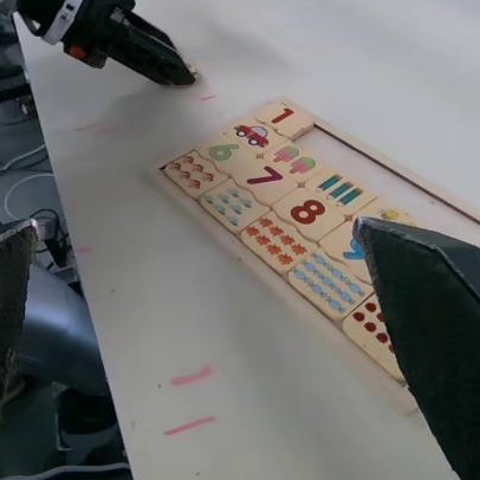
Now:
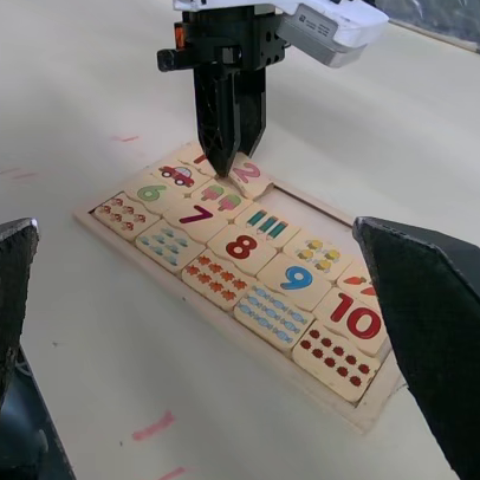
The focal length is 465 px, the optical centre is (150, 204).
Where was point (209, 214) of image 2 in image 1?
[279, 176]
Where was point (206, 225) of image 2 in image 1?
[274, 187]
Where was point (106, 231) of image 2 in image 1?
[174, 187]
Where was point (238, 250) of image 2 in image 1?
[303, 214]
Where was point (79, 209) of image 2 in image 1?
[151, 165]
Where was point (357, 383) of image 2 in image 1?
hidden
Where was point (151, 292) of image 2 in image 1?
[209, 250]
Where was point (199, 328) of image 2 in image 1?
[250, 288]
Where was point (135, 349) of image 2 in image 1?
[185, 302]
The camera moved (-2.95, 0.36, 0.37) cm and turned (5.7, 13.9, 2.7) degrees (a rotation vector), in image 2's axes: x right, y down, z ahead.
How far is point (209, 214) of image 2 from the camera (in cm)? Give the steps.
In image 1: (279, 176)
Lens distortion: small
With the camera's turn undone = (279, 176) rotated by (-5.7, -13.9, -2.7) degrees = (163, 219)
Disparity in x = 163 - 209 = -46 px
Pixels from centre = 163 - 150 = 13 px
Depth = (focal length × move right - pixels from centre × move ahead) / disparity = (465 × (-2.95) - 13 × 0.37) / (-46) = (-1371.75 - 4.81) / (-46) = -1376.56 / (-46) = 29.9 cm
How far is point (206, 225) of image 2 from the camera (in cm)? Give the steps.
In image 1: (274, 187)
Lens distortion: small
With the camera's turn undone = (274, 187) rotated by (-5.7, -13.9, -2.7) degrees = (159, 230)
Disparity in x = 159 - 206 = -47 px
Pixels from centre = 159 - 150 = 9 px
Depth = (focal length × move right - pixels from centre × move ahead) / disparity = (465 × (-2.95) - 9 × 0.37) / (-47) = (-1371.75 - 3.33) / (-47) = -1375.08 / (-47) = 29.3 cm
